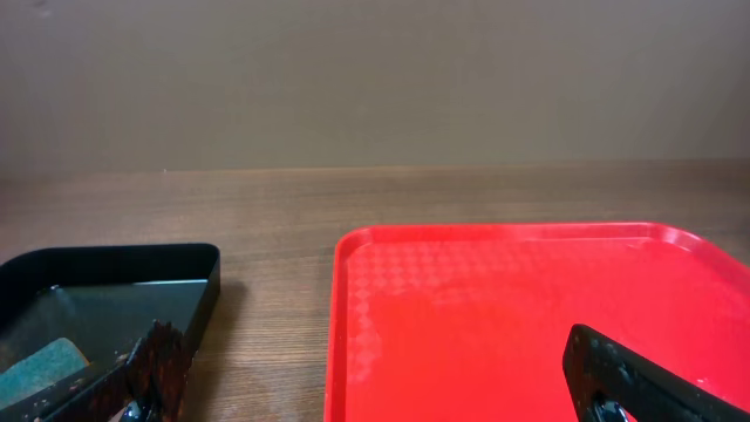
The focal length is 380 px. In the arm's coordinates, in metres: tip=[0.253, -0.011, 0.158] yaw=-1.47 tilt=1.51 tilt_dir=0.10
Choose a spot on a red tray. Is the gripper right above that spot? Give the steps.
Red tray: pixel (462, 298)
Going straight down, the gripper lands: below the image
Offset right in the image ≈ 0.084 m
Offset up in the image ≈ 0.205 m
Image right, in the arm's axes = (cos(yaw), sin(yaw)) = (cos(-1.47), sin(-1.47)) = (0.101, -0.995)
Image up, in the arm's axes = (-sin(yaw), cos(yaw)) = (0.995, 0.101)
Move = offset right · image right + offset up · image up = 0.084 · (0.101, -0.995) + 0.205 · (0.995, 0.101) = (0.212, -0.063) m
Target = tip + move = (0.253, -0.011) + (0.212, -0.063) = (0.465, -0.074) m
Length of the move = √(0.212² + (-0.063)²) = 0.221 m
Lined up (within 0.02 m)? 0.221 ≥ 0.02, so no
